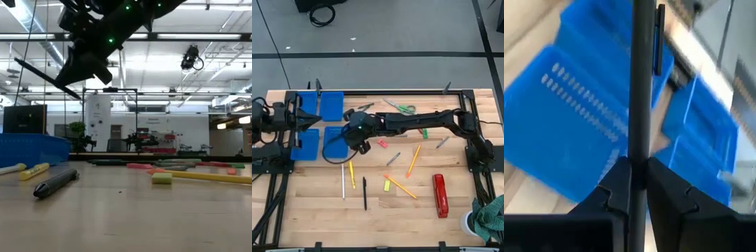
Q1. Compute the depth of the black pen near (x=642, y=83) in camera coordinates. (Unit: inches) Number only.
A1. 3.8

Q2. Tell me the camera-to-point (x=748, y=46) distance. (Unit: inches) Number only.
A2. 137.7

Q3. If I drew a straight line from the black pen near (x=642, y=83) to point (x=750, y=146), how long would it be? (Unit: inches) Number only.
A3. 119.0

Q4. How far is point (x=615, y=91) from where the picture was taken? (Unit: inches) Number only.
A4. 10.7

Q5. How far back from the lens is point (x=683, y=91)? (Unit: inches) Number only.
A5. 15.5

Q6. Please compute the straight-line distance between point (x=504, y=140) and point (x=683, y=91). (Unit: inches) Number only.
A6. 11.3

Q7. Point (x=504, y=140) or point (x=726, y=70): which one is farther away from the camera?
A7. point (x=726, y=70)

